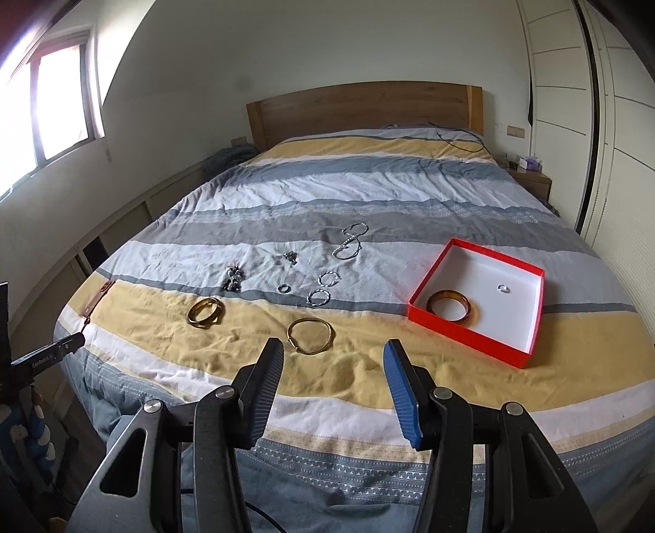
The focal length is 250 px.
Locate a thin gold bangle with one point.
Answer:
[310,335]

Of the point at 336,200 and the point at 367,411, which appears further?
the point at 336,200

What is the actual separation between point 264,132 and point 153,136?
36.70 inches

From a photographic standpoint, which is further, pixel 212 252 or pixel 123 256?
pixel 123 256

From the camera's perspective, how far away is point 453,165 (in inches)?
42.12

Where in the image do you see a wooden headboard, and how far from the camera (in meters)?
[360,111], 1.567 meters

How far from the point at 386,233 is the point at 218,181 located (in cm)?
113.1

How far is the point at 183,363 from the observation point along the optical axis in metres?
0.354

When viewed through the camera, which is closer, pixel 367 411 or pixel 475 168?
pixel 367 411

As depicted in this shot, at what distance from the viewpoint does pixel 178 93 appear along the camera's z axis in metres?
1.338

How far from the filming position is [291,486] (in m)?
0.207

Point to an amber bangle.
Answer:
(448, 304)

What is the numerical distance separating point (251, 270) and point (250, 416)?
49.5cm

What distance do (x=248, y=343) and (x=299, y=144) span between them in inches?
59.19

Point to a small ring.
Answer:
(502, 288)

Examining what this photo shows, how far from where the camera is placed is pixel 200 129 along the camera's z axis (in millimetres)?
1722

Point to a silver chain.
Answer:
(350,245)

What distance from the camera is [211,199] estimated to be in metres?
1.066

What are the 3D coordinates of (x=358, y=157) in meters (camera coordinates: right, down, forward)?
(0.137, -0.664, 1.263)

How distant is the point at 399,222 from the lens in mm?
620

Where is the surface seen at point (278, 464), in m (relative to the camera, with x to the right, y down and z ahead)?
(-0.063, 0.212, 0.229)

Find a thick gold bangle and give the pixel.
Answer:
[204, 312]

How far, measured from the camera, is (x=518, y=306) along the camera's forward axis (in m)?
0.353
